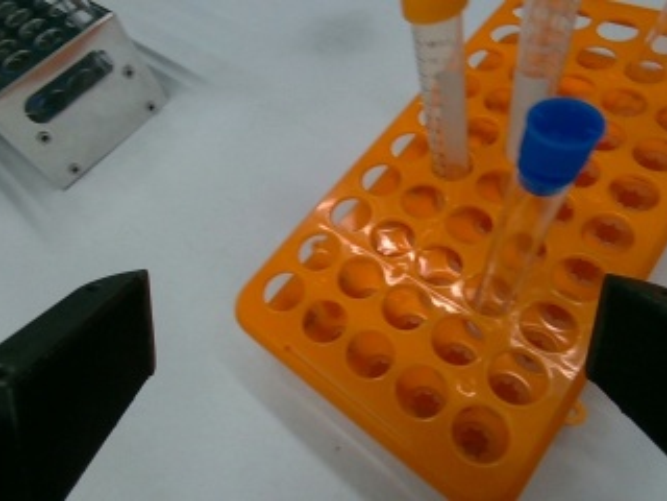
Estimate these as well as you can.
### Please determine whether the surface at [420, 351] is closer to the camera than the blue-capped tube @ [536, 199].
No.

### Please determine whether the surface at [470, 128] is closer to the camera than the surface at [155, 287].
Yes.

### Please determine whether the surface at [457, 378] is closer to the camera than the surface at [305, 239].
Yes.

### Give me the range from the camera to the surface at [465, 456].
5.7 inches.

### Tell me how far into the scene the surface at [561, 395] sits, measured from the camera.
5.8 inches.

